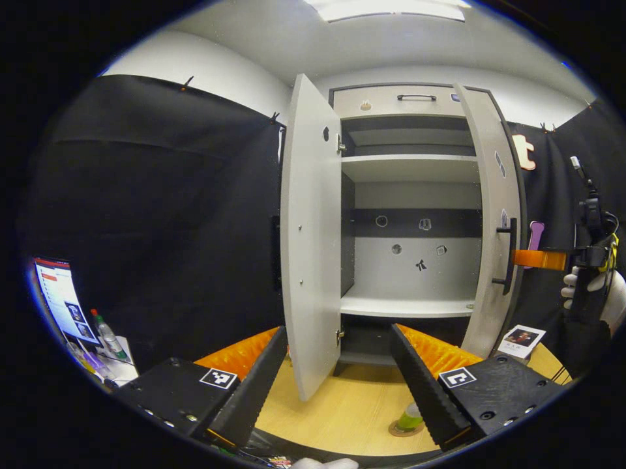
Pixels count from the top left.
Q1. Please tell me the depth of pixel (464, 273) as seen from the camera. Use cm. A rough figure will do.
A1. approx. 63 centimetres

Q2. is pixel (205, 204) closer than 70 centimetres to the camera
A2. no

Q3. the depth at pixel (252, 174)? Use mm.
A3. approx. 1046 millimetres

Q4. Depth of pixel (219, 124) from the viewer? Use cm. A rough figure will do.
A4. approx. 84 centimetres

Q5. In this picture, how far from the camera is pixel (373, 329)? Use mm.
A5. approx. 722 millimetres

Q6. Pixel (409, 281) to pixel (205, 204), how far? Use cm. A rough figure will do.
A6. approx. 93 centimetres

